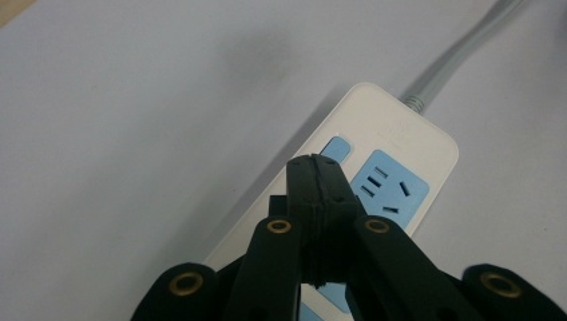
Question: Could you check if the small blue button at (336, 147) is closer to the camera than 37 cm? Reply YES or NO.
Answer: YES

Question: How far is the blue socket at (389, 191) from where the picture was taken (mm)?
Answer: 148 mm

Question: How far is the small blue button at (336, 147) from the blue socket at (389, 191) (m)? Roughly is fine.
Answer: 0.04 m

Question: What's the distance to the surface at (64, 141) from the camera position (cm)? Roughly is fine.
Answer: 18 cm

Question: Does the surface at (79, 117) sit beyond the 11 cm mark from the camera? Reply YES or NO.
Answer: YES

